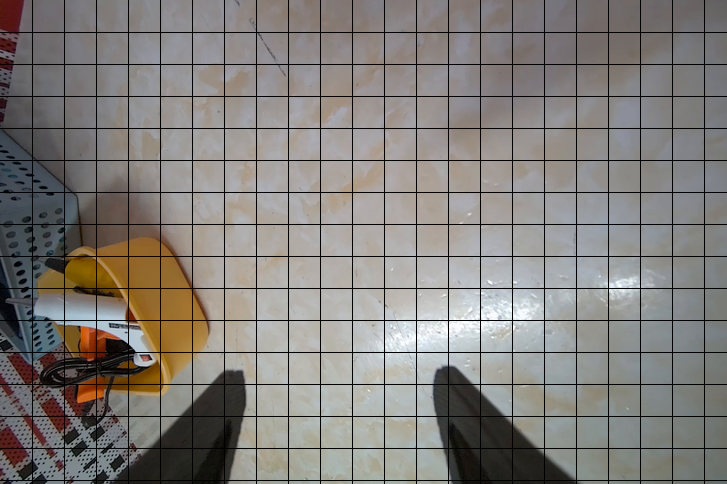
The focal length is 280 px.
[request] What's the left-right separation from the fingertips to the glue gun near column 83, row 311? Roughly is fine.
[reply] I'd say 24 centimetres to the left.
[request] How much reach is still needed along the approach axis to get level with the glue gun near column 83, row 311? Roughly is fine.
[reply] Approximately 14 centimetres.
